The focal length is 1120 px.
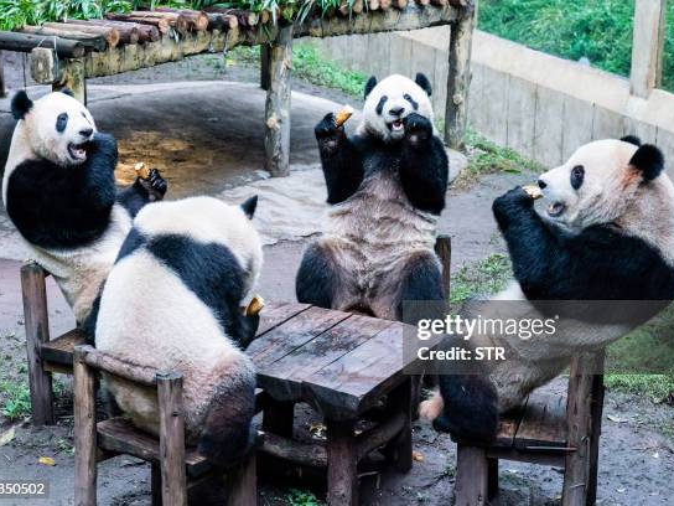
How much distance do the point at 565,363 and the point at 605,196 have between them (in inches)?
31.8

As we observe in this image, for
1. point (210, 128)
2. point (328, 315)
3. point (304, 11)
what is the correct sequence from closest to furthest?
point (328, 315), point (304, 11), point (210, 128)

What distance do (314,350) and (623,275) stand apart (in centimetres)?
142

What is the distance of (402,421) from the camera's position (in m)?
5.63

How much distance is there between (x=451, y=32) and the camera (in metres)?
11.4

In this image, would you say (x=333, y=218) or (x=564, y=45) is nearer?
(x=333, y=218)

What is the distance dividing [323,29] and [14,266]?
359 centimetres

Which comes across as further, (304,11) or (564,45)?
(564,45)

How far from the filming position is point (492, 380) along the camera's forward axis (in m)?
5.08

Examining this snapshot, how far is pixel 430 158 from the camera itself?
6.27 metres

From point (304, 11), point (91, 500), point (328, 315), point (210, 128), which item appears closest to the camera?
point (91, 500)

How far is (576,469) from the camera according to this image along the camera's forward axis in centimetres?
481

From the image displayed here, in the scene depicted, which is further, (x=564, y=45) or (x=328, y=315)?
(x=564, y=45)

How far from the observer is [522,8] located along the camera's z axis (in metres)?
12.4

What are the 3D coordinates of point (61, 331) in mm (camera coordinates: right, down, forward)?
(-1828, 522, 7422)

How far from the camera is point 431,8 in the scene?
10.9 meters

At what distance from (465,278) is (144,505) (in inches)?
156

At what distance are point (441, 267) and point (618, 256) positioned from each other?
1740mm

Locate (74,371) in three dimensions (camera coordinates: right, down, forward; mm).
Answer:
(-1092, 493, 4666)

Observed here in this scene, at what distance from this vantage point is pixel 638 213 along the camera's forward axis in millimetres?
4811

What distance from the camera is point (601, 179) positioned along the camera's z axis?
4.91 m

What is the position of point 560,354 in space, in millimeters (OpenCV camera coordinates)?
(1007, 455, 5045)

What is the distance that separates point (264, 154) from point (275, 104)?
0.87 metres
